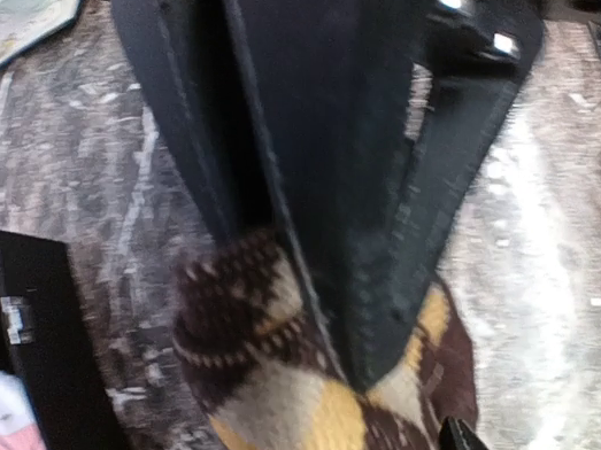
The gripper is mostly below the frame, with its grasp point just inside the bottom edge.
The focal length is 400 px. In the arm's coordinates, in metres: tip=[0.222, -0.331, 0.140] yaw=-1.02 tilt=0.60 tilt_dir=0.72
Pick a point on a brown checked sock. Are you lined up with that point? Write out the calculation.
Brown checked sock: at (313, 442)
Going straight down, the gripper lands at: (390, 364)
Error right in the image ≈ -0.002 m
Error up in the image ≈ 0.016 m (measured in the arm's xy plane; from this camera angle, the point appears below the landing spot)
Image right, in the arm's axes = (cos(yaw), sin(yaw)) = (cos(-1.02), sin(-1.02)) = (0.523, -0.852)
Image up, in the arm's axes = (-sin(yaw), cos(yaw)) = (0.852, 0.523)
Move = error right × image right + error up × image up = -0.002 × (0.523, -0.852) + 0.016 × (0.852, 0.523) = (0.013, 0.010) m
New position = tip + move = (0.222, -0.331) + (0.013, 0.010) = (0.235, -0.321) m
Length of the move = √(0.013² + 0.010²) = 0.016 m
Lined up (within 0.02 m)? 0.016 < 0.02, so yes
